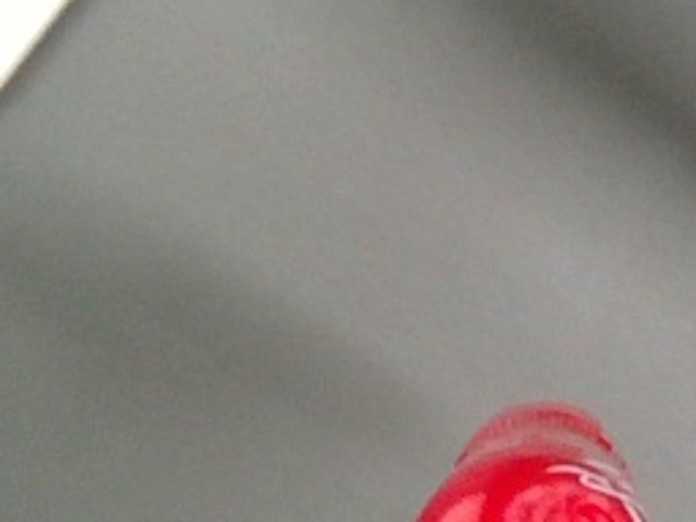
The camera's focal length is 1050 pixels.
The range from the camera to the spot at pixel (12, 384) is 27.2 in.
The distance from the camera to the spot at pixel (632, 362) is 24.8 in.
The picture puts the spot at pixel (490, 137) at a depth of 25.2 in.
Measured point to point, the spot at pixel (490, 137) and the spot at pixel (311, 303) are 5.9 in apart.
